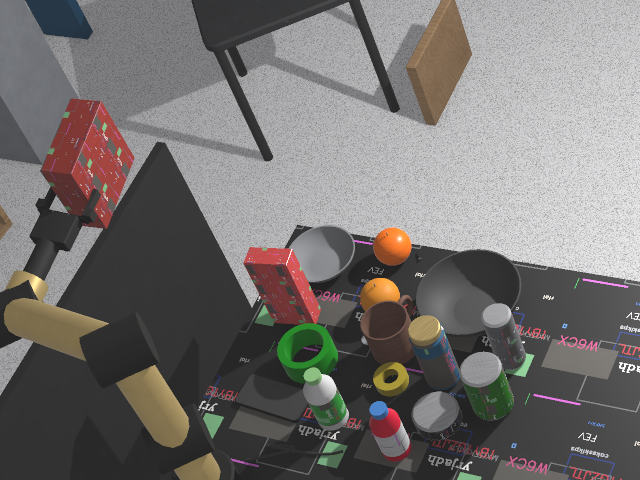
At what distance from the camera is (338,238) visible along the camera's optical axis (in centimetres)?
339.0

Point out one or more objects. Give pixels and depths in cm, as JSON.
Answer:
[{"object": "can", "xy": [437, 416], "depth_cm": 302.3}]

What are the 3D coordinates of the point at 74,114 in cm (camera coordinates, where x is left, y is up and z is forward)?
(45.3, 23.2, 320.6)

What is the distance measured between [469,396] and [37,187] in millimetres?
2392

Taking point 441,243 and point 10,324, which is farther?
point 441,243

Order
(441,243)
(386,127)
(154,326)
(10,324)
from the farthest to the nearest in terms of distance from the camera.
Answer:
(386,127)
(441,243)
(154,326)
(10,324)

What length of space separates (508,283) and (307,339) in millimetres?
389

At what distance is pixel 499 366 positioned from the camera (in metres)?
2.960

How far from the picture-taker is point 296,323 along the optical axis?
129.76 inches

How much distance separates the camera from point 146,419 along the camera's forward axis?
2.890 metres

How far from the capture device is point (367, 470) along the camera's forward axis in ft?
9.962

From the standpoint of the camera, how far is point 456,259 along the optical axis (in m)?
3.225

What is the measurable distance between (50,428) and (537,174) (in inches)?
69.00

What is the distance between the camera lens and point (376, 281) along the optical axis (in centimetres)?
321.9

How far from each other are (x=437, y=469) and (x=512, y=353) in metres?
0.244

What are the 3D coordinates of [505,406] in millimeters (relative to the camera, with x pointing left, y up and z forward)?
(-321, -288, 3006)

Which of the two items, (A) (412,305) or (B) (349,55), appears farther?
(B) (349,55)

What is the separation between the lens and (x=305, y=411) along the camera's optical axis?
3.160 meters
